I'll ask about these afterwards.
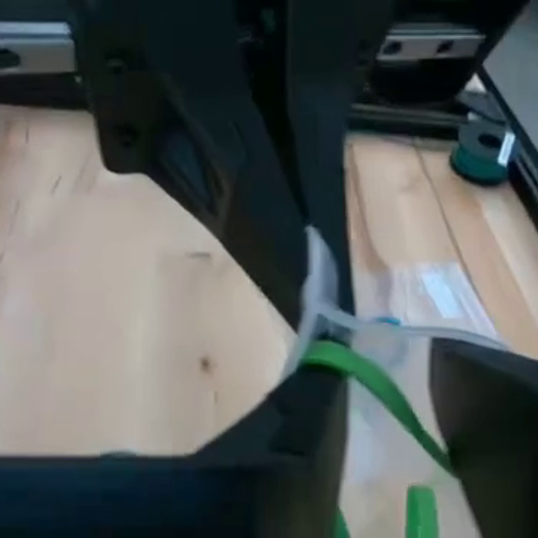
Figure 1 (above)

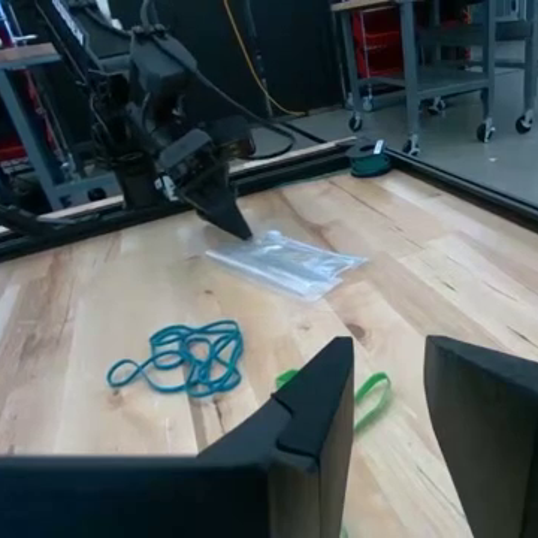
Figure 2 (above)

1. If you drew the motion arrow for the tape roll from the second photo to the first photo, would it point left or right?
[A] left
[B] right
B
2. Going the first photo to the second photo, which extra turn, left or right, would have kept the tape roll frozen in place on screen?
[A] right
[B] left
B
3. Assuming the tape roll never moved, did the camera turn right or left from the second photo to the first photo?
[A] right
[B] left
B
